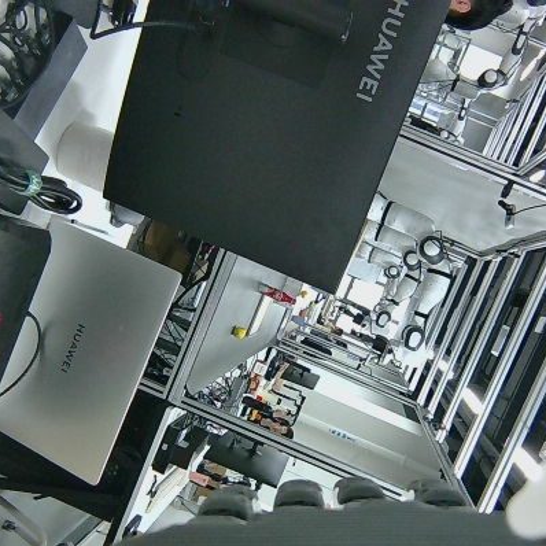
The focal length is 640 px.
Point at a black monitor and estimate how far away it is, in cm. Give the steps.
Location: (258, 126)
Edges: (138, 48), (391, 147)
Size in pixels = √((391 - 138)² + (147 - 48)²) = 272 px
Real size ≈ 30.6 cm
Depth = focal length · real size / size in pixels = 640 · 30.6 / 272 = 72.0 cm
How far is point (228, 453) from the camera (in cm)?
241.3
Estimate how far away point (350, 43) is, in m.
0.660
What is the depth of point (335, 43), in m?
0.663
